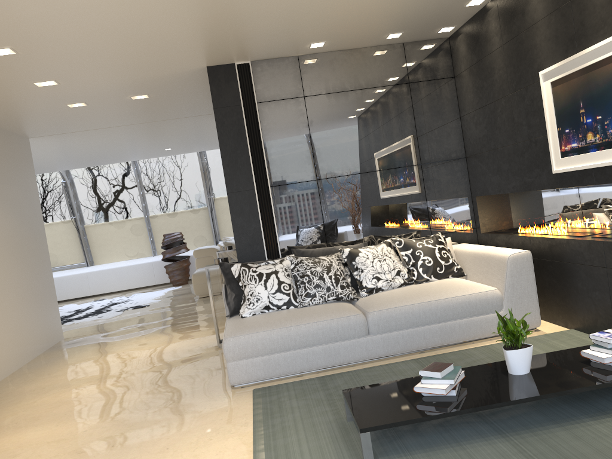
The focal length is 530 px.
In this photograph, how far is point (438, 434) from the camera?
283cm

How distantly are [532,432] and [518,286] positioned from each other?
1.88 meters

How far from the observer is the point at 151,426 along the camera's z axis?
3631mm

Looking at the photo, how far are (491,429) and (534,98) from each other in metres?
2.76

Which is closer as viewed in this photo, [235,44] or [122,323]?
[235,44]

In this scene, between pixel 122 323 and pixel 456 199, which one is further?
pixel 122 323

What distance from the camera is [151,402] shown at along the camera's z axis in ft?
13.6

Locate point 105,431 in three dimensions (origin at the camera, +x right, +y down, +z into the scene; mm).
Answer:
(-1386, 1399, 3664)

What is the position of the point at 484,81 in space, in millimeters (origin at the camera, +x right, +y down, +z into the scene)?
(1715, -1422, 5096)

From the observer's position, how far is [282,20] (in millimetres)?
4439

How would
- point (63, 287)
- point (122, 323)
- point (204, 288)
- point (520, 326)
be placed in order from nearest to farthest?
point (520, 326)
point (122, 323)
point (204, 288)
point (63, 287)

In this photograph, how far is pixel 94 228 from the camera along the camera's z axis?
12.8 meters

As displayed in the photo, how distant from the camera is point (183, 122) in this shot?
320 inches

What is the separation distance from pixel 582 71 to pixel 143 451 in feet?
12.6

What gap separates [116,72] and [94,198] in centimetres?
824

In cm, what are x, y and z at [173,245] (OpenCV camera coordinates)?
(-318, 39, 1266)

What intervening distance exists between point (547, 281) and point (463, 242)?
1.30m

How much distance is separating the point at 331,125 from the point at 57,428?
3.71m

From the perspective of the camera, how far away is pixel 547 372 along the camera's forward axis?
298 cm

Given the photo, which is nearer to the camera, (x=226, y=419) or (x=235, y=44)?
(x=226, y=419)

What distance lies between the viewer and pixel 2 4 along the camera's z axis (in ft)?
11.1

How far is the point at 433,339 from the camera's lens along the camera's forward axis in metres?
4.30

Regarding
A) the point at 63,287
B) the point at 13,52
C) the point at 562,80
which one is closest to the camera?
the point at 562,80
